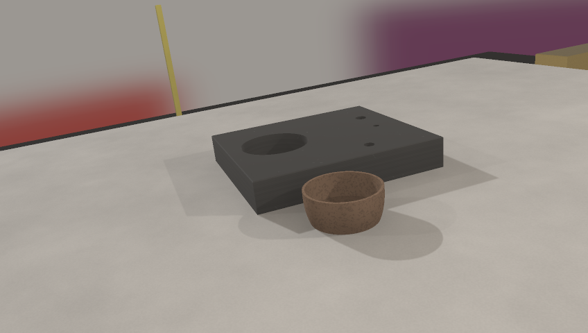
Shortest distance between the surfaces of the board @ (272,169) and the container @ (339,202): 0.8 centimeters
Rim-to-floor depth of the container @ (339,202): 1.3 centimeters
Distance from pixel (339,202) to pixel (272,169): 4.1 centimeters
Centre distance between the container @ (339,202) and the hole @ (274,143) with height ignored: 8.3 centimeters
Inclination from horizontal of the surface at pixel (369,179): 88°
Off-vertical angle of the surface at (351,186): 6°
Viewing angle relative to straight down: 70°
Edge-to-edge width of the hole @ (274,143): 4.3 centimeters
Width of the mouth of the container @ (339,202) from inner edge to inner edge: 3.7 centimeters
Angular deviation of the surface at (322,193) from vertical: 8°
